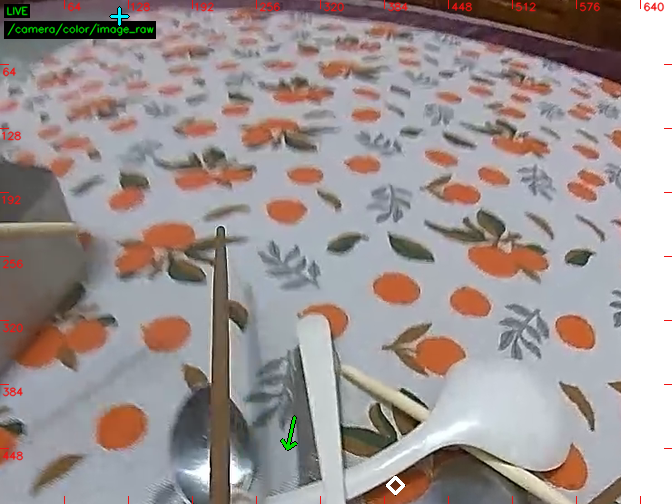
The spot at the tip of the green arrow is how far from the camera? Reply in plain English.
That's 0.189 m.

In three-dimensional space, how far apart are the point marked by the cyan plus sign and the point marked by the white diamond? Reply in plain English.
Around 0.711 m, point to point.

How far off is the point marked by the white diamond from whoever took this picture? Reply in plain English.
I'd say 0.177 m.

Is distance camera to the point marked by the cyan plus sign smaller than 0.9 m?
yes

